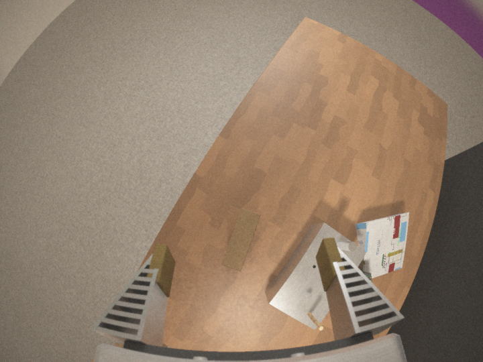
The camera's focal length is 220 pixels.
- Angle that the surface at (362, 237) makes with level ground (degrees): 89
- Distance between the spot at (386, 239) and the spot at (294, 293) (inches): 9
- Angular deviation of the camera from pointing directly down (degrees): 13
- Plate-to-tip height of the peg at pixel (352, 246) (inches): 2
